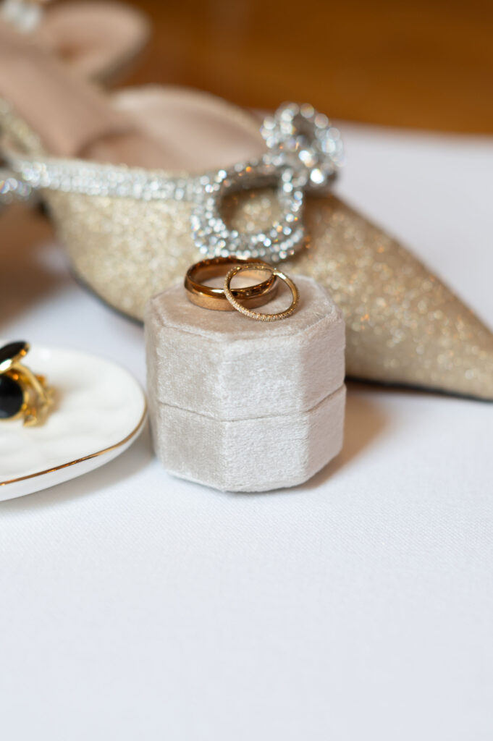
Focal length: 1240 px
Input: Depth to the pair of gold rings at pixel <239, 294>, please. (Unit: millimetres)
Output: 287
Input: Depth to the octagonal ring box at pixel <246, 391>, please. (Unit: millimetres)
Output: 283
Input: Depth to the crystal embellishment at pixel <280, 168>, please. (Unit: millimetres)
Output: 356
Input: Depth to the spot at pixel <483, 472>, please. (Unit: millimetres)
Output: 319
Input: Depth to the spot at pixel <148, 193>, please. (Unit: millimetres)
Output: 357
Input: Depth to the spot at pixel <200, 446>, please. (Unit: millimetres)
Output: 293
